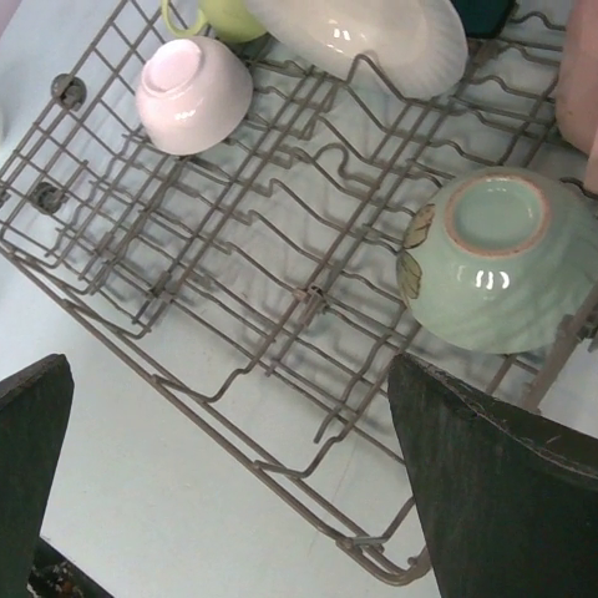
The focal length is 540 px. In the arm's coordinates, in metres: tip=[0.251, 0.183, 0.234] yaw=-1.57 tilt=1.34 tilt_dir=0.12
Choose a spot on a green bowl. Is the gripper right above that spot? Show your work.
Green bowl: pixel (501, 256)
Going straight down, the gripper lands at: (398, 461)
Gap right in the image ≈ 0.079 m
Gap up in the image ≈ 0.088 m
Image right, in the arm's axes = (cos(yaw), sin(yaw)) = (cos(-1.57), sin(-1.57)) = (0.001, -1.000)
Image up, in the arm's axes = (-sin(yaw), cos(yaw)) = (1.000, 0.001)
Move = gap right × image right + gap up × image up = 0.079 × (0.001, -1.000) + 0.088 × (1.000, 0.001) = (0.088, -0.079) m
Target = tip + move = (0.251, 0.183) + (0.088, -0.079) = (0.339, 0.104) m
Distance to move = √(0.088² + (-0.079)²) = 0.118 m
Lined up (within 0.02 m)? 0.118 ≥ 0.02, so no
